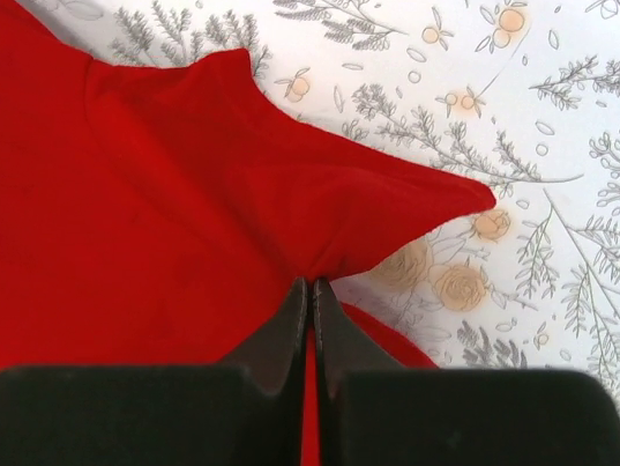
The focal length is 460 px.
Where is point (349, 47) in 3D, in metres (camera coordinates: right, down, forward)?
(0.021, -0.098, 0.239)

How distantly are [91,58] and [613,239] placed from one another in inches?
11.78

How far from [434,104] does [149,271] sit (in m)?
0.18

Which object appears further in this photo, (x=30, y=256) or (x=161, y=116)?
(x=30, y=256)

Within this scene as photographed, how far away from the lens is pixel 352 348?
87 mm

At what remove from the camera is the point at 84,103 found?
233mm

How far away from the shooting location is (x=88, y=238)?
0.799ft

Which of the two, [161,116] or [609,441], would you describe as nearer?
[609,441]

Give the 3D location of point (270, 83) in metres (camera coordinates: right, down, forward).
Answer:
(-0.021, -0.080, 0.244)

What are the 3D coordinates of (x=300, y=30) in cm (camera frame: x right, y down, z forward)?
(-0.5, -10.7, 23.9)

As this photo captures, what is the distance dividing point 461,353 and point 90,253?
0.704 feet

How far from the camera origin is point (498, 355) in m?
0.26

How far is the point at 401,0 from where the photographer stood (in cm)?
23.4

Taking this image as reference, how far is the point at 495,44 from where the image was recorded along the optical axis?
0.23 meters

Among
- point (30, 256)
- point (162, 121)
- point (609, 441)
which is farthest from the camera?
point (30, 256)

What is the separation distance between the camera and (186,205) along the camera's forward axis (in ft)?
0.74

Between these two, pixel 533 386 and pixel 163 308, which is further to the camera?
pixel 163 308

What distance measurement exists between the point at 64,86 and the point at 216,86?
81mm

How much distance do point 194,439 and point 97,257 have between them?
9.41 inches

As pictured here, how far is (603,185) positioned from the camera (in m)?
0.24

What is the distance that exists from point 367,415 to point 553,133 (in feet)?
0.83

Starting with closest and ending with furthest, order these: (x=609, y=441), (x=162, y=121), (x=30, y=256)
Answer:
(x=609, y=441)
(x=162, y=121)
(x=30, y=256)

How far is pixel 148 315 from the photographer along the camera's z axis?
247mm
